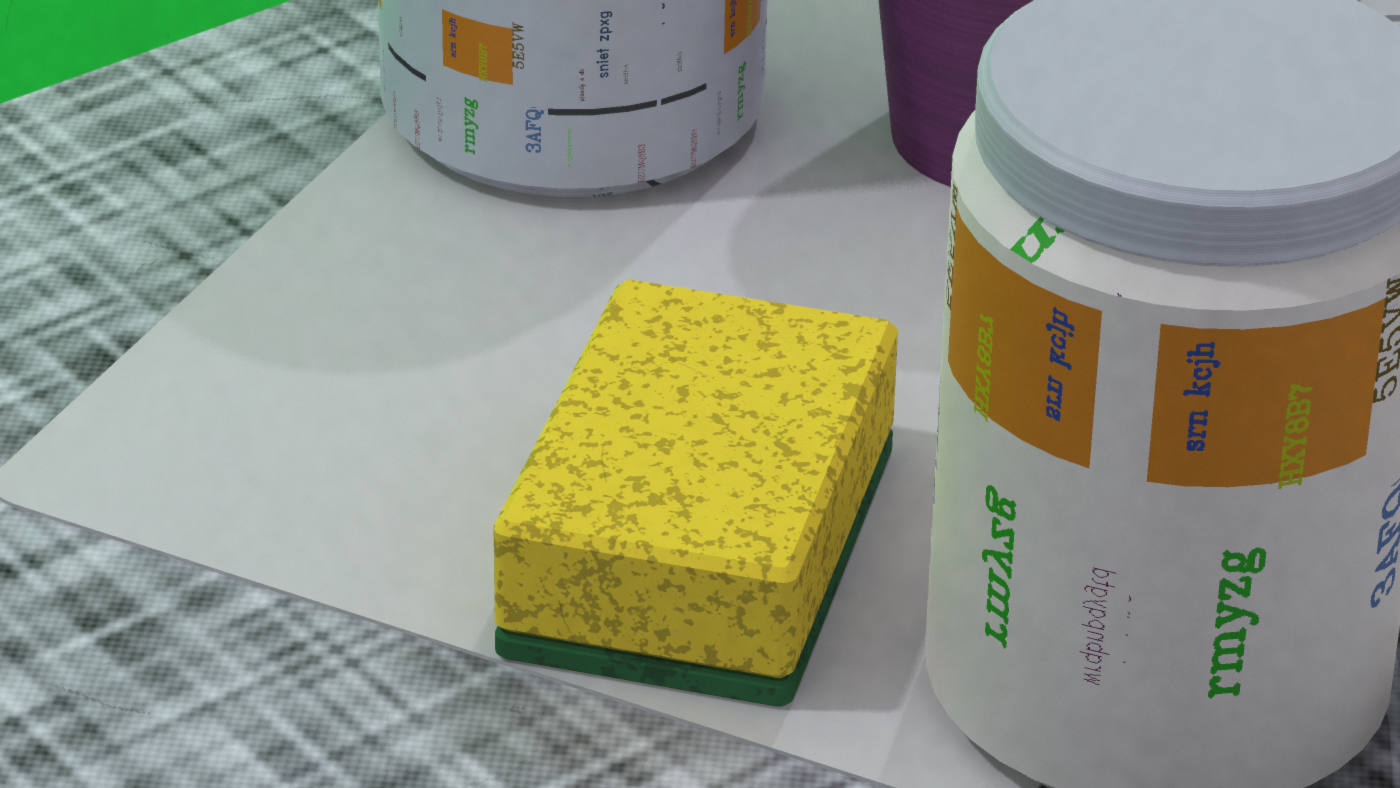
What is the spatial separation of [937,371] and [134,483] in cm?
16.8

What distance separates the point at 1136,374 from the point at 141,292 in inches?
10.87

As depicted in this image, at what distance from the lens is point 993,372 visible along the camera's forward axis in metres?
0.772

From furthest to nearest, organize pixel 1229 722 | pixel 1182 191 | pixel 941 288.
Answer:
1. pixel 941 288
2. pixel 1229 722
3. pixel 1182 191

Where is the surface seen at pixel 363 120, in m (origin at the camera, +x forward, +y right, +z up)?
(1.009, -0.076, 0.062)

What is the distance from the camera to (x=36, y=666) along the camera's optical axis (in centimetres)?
84.3

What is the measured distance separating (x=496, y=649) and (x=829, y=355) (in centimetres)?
9.0

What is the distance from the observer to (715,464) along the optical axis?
0.844 m

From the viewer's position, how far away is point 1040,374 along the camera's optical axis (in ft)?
2.501

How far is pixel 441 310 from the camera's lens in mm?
943

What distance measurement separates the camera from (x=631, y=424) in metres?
0.854

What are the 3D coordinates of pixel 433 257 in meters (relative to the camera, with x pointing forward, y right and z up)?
(0.960, -0.057, 0.029)

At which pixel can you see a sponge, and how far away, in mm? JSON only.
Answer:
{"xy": [696, 493], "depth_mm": 836}

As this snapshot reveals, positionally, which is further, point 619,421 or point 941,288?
point 941,288

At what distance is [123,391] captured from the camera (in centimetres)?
91.7

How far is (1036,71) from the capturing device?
0.765m

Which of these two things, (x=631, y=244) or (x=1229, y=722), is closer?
(x=1229, y=722)

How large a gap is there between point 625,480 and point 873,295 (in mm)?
128
